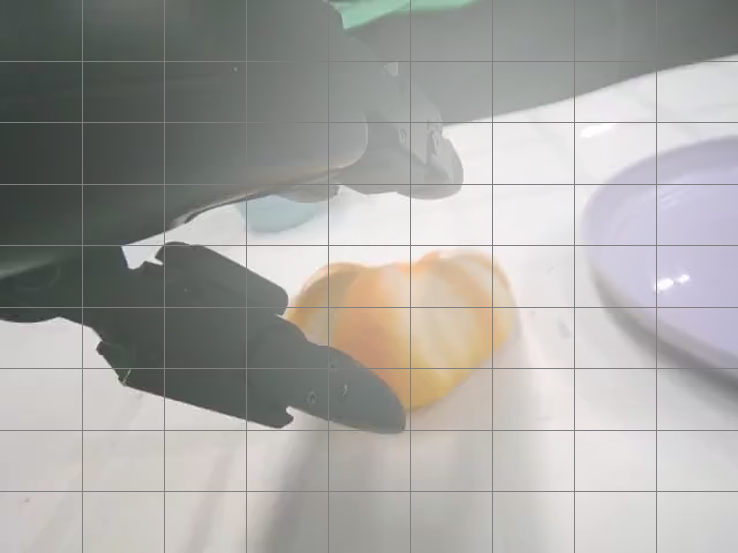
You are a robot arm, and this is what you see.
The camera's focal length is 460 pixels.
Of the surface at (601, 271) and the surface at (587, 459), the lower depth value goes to the surface at (587, 459).
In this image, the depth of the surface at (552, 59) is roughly 23.3 inches.
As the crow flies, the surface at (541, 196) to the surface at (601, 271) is 4.8 inches.
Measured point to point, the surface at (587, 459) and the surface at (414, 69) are 22.0 inches apart.
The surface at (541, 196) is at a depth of 12.1 inches.
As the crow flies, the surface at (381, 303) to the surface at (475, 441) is 2.5 inches.
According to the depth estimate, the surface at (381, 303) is 6.3 inches from the camera.
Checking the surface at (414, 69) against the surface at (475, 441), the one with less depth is the surface at (475, 441).
